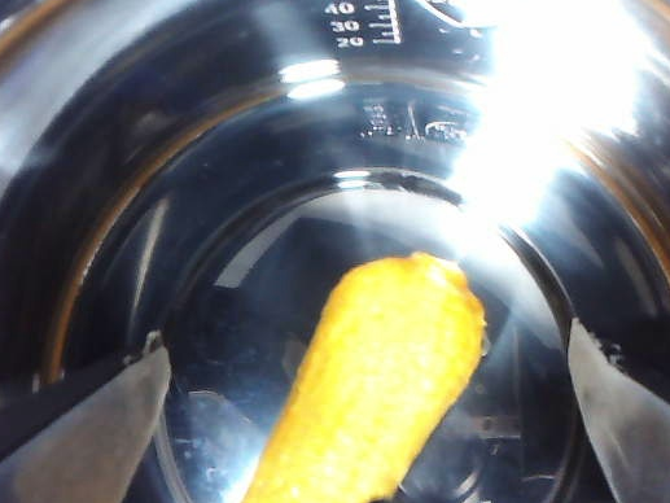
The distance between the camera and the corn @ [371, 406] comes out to 125 millimetres.
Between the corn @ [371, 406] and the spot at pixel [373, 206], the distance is 70 millimetres.
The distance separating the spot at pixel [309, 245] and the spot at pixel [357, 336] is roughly 54 millimetres.
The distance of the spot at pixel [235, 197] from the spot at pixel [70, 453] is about 109 millimetres.
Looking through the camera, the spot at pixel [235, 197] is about 178 millimetres away.
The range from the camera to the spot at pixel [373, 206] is 177 millimetres.
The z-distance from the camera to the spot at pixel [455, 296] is 138 millimetres.
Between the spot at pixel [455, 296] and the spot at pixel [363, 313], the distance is 23 millimetres.
